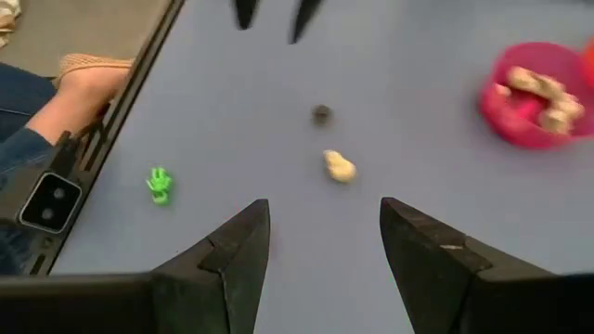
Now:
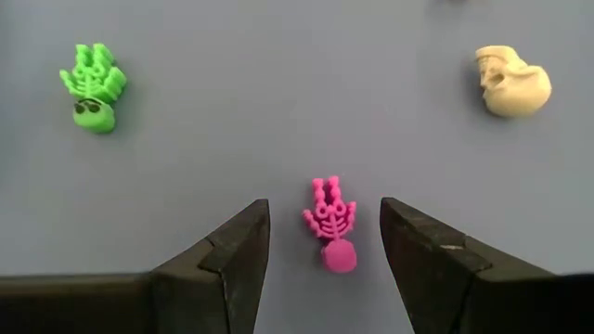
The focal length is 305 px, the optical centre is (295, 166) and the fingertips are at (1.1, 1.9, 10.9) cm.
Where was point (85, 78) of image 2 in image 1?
[156, 182]
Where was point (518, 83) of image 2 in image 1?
[337, 167]
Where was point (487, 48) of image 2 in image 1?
[325, 151]
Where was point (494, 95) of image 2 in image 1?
[331, 172]
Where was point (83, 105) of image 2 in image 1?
[156, 194]
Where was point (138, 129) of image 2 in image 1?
[180, 205]
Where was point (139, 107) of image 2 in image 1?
[179, 193]
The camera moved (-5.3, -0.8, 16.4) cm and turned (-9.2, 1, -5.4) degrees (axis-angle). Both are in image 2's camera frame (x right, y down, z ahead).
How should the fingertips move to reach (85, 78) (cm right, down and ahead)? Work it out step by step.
In image 1: (156, 182)
Lens distortion: small
Without the rotation = (156, 182) rotated by (9.2, -1, 5.4) degrees = (150, 119)
Parallax in x = 150 - 85 = 65 px
Pixels from centre = 150 - 295 = -145 px
Depth = (focal length × move right - pixels from centre × move ahead) / parallax = (305 × (-5.3) - (-145) × 16.4) / 65 = (-1616.5 - (-2378)) / 65 = 761.5 / 65 = 11.7 cm
Right of the camera = (x - centre x) × depth / focal length = (85 - 295) × 11.7 / 305 = -8.1 cm
Down from the camera = (y - centre y) × depth / focal length = (78 - 166) × 11.7 / 305 = -3.4 cm
From the fingertips = (right, down, depth) - fingertips = (-8.1, -3.4, 11.7) - (1.1, 1.9, 10.9) = (-9.2, -5.3, 0.8) cm
Between the fingers? no
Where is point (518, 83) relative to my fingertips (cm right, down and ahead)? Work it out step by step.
In image 1: (337, 167)
Lens distortion: small
Without the rotation = (337, 167) rotated by (9.2, -1, 5.4) degrees = (334, 122)
Parallax in x = 334 - 518 = -184 px
Pixels from centre = 334 - 295 = 39 px
Depth = (focal length × move right - pixels from centre × move ahead) / parallax = (305 × (-5.3) - 39 × 16.4) / (-184) = (-1616.5 - 639.6) / (-184) = -2256.1 / (-184) = 12.3 cm
Right of the camera = (x - centre x) × depth / focal length = (518 - 295) × 12.3 / 305 = 9.0 cm
Down from the camera = (y - centre y) × depth / focal length = (83 - 166) × 12.3 / 305 = -3.3 cm
From the fingertips = (right, down, depth) - fingertips = (9.0, -3.3, 12.3) - (1.1, 1.9, 10.9) = (7.9, -5.2, 1.4) cm
Between the fingers? no
